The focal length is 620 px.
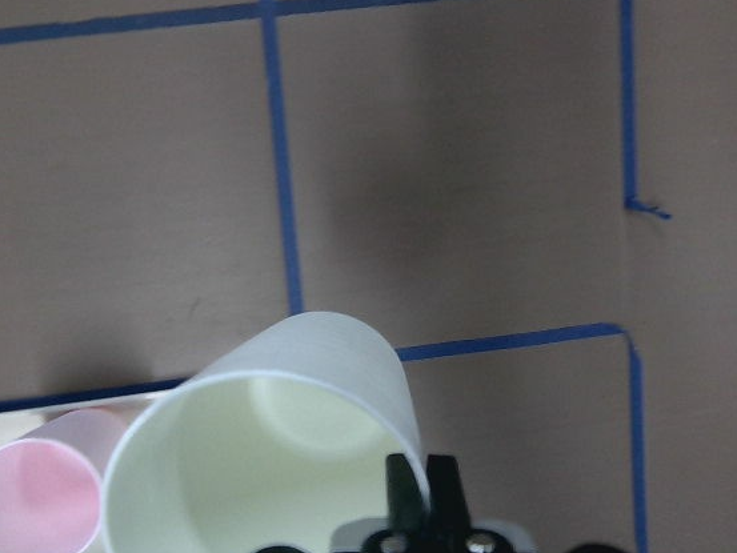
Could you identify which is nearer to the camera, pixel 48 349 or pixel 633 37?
pixel 48 349

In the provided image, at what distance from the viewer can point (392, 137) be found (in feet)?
1.421

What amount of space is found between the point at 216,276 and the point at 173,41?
0.520 feet

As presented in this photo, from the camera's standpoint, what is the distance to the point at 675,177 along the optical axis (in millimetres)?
462

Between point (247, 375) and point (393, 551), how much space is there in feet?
0.183

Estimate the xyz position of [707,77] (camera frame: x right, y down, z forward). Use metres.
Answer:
(0.257, -0.151, 0.458)

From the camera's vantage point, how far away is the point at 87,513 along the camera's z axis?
39.7cm

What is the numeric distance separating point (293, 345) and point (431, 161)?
11.68 inches

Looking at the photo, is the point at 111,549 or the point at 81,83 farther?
the point at 81,83

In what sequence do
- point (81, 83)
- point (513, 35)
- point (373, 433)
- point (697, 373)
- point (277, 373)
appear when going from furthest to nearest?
point (697, 373), point (513, 35), point (81, 83), point (373, 433), point (277, 373)

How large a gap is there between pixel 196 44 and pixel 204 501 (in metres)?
0.319

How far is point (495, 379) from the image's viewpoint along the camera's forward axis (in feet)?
1.504

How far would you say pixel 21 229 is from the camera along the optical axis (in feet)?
1.340

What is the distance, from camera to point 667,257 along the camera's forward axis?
1.531ft

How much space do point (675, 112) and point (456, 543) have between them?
440 mm

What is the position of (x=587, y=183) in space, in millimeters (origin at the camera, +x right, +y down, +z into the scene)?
(163, -69, 453)

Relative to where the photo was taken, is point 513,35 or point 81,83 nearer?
point 81,83

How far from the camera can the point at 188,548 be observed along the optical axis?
0.594 ft

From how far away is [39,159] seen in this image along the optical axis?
0.406 meters

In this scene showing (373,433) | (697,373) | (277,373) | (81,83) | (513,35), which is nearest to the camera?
(277,373)

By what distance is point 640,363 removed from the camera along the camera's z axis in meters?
0.471

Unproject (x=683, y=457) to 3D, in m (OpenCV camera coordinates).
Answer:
(0.250, 0.144, 0.484)

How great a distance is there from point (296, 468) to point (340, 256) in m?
0.240
